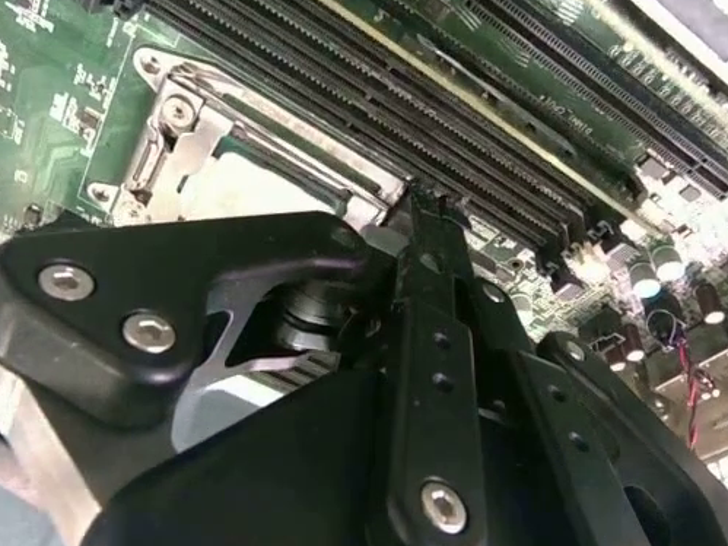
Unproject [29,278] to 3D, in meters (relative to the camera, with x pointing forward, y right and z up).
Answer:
(0.070, -0.040, -0.001)

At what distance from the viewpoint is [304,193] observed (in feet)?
0.573

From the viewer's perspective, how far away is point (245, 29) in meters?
0.145

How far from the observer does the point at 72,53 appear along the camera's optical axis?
16.0 cm

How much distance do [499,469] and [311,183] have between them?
0.112 meters

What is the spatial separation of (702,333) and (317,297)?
0.150 meters

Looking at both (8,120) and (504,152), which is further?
(8,120)

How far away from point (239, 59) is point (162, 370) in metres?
0.107

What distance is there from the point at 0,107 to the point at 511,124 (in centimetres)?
15.2

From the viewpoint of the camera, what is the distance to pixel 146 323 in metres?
0.073

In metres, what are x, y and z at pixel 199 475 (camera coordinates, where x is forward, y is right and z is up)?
(0.062, -0.017, -0.021)

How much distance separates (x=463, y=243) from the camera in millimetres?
142

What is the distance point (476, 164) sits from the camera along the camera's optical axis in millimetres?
162

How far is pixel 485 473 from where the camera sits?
0.079 metres

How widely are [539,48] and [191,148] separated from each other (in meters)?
0.099

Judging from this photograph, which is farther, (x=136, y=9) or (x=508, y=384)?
(x=136, y=9)

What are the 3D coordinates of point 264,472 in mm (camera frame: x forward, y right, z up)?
(66, -11, -22)

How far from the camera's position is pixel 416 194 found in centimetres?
15.7

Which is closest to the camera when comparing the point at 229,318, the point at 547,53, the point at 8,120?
the point at 229,318

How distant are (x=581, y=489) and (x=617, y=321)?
0.137 m

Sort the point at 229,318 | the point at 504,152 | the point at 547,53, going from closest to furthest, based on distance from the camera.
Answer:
the point at 229,318
the point at 547,53
the point at 504,152

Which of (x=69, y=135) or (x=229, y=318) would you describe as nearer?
(x=229, y=318)

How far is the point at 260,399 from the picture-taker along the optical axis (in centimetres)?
25.9
